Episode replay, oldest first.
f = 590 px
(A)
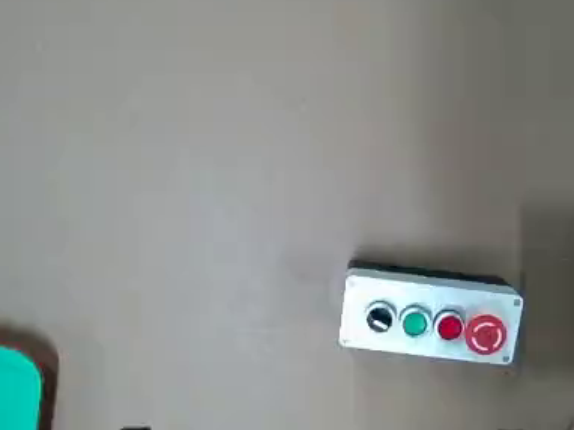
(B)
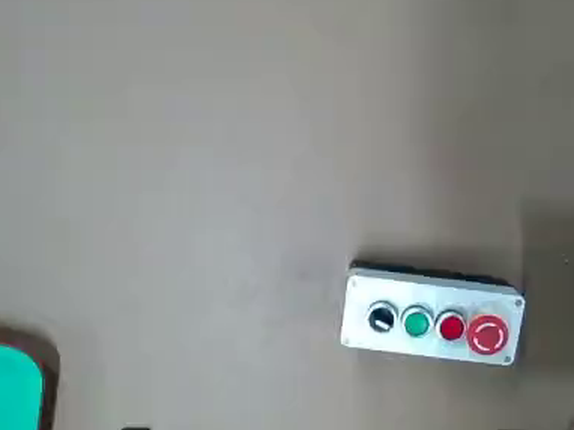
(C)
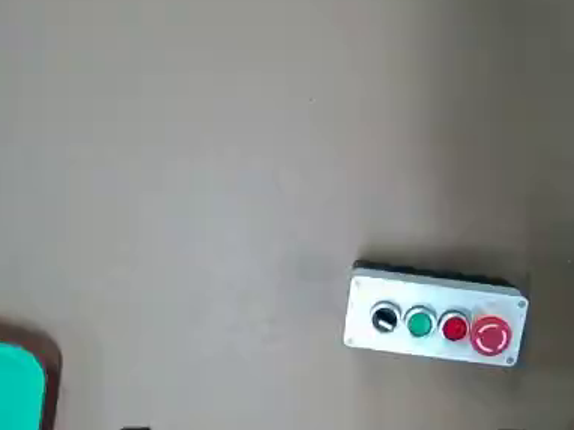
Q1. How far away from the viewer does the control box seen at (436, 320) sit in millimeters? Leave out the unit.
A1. 535

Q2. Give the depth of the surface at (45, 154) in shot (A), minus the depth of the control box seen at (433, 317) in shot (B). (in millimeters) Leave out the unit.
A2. 93

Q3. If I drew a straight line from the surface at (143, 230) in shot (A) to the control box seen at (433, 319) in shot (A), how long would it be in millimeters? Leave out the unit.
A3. 312

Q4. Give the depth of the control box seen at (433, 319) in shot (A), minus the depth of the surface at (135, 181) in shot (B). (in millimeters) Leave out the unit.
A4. -88

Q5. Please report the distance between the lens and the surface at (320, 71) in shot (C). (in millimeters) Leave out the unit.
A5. 586

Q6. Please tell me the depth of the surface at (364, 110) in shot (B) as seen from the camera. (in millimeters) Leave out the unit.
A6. 586

